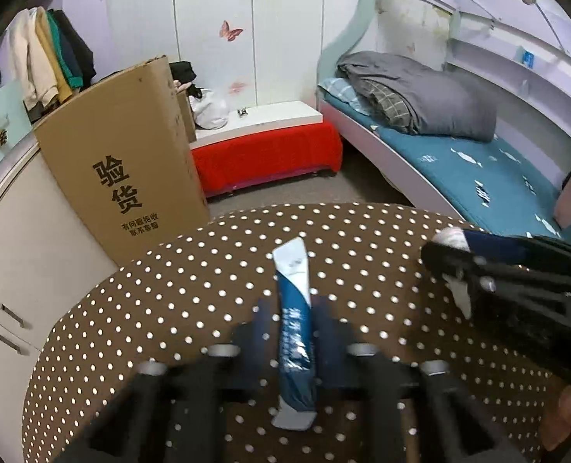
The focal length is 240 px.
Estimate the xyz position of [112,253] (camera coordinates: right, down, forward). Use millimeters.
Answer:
(-729, 81, 805)

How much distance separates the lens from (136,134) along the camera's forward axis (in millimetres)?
550

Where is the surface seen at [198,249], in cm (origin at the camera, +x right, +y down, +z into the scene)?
(-6.2, 1.2, 16.0)

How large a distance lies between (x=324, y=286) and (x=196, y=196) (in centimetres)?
79.6

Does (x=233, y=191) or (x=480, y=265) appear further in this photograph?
(x=233, y=191)

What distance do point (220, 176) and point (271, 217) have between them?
1047 mm

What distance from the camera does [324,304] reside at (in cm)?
10.9

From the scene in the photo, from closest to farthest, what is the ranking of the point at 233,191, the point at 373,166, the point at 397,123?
the point at 397,123 < the point at 233,191 < the point at 373,166

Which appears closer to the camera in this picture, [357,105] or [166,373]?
[166,373]

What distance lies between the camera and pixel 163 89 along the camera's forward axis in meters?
0.550

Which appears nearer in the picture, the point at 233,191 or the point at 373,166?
the point at 233,191

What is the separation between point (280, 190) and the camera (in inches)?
52.29

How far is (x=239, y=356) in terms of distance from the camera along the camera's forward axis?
75 millimetres

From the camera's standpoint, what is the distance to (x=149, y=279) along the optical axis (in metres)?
0.144

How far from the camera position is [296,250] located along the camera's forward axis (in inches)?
5.89

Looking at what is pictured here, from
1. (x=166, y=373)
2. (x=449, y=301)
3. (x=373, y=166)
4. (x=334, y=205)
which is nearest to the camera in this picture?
(x=166, y=373)

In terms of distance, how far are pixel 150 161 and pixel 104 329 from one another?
0.657m

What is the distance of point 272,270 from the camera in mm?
147

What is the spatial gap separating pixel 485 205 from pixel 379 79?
2.446 feet

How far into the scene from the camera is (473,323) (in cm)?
11.0

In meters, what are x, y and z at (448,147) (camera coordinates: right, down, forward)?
(0.755, -0.405, 0.871)

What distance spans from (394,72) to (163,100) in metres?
1.044

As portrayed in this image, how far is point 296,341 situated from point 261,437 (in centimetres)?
5.5
